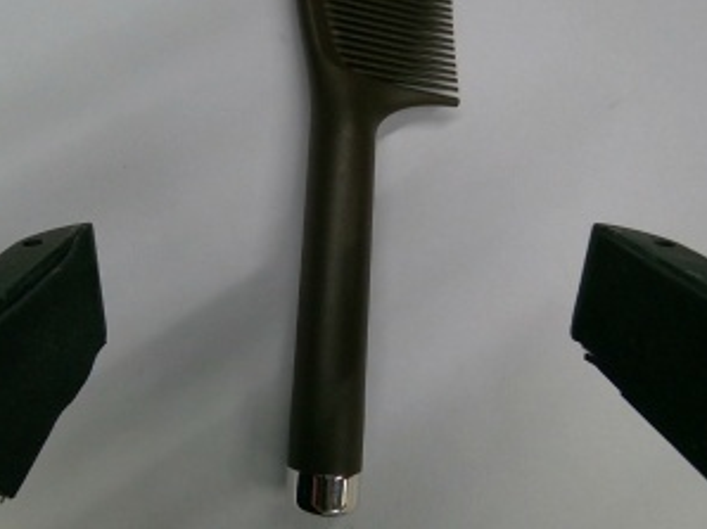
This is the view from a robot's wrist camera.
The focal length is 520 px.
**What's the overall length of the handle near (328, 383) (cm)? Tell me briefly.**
Probably 9.7 cm.

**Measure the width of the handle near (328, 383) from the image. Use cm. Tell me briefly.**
Looks like 1.7 cm.

